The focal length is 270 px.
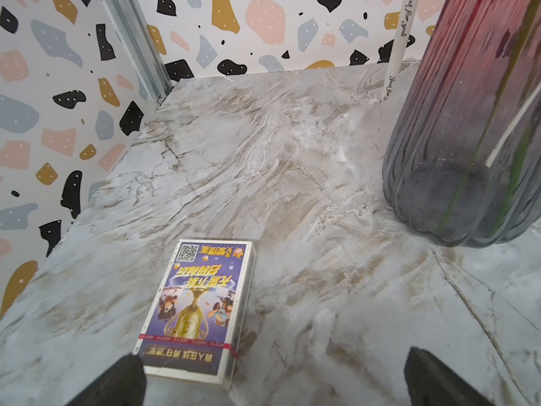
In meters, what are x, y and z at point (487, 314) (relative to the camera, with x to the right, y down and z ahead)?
(0.132, 0.063, 0.161)

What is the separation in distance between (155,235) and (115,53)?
32.3 centimetres

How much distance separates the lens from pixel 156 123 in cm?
38.5

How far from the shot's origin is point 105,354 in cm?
18.5

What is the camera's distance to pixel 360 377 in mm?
152

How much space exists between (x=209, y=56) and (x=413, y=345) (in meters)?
0.434

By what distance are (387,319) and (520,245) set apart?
4.34 inches

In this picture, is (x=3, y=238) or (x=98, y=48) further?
(x=98, y=48)

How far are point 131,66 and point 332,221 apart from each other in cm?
41.0

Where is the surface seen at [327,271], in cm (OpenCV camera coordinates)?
(4.2, 4.7, 19.8)

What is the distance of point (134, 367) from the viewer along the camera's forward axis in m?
0.088

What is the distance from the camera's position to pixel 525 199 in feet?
0.499

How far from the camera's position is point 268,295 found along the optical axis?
19.4 centimetres

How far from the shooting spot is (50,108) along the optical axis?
0.339m

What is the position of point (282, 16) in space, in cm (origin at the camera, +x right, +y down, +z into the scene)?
(1.7, -23.9, 38.1)

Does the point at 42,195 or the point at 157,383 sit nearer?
the point at 157,383

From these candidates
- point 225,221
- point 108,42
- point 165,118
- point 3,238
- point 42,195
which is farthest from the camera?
point 108,42

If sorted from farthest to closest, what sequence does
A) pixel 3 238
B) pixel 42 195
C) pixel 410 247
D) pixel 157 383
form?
pixel 42 195
pixel 3 238
pixel 410 247
pixel 157 383

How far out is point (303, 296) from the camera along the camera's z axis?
0.619 ft

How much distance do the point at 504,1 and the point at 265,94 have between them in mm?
306

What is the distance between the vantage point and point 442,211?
0.563 feet

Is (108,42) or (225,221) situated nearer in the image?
(225,221)

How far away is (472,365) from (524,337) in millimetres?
36
